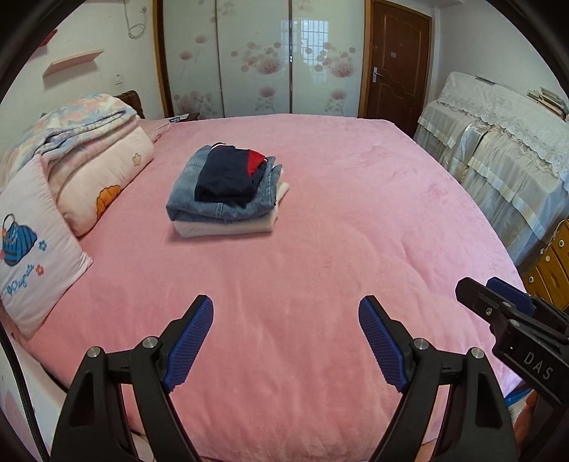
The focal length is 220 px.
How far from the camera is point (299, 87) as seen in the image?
177.9cm

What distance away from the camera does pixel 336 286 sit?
0.428 meters

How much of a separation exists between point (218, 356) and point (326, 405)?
199 millimetres

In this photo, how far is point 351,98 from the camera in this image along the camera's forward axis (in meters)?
1.810

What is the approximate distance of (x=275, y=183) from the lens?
1.824ft

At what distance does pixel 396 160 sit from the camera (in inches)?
34.16

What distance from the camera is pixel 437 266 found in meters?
0.452

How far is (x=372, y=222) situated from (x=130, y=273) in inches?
25.60

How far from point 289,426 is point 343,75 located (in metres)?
2.441

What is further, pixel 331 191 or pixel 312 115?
pixel 312 115

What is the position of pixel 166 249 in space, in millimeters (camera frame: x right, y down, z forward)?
(-301, 20, 504)

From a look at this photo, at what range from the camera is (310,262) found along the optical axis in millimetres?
473

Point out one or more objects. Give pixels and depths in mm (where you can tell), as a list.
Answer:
- folded quilt [82, 142]
- pink bedspread [320, 256]: 485 mm
- wardrobe doors [260, 60]: 1573 mm
- red panel [254, 161]: 556 mm

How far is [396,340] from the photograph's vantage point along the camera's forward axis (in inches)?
2.97

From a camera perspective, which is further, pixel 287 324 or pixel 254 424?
pixel 287 324

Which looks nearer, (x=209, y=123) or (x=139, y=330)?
(x=139, y=330)

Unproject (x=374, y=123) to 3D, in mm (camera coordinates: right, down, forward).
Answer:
(646, -852, 1315)

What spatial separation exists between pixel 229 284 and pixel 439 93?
326.3 centimetres
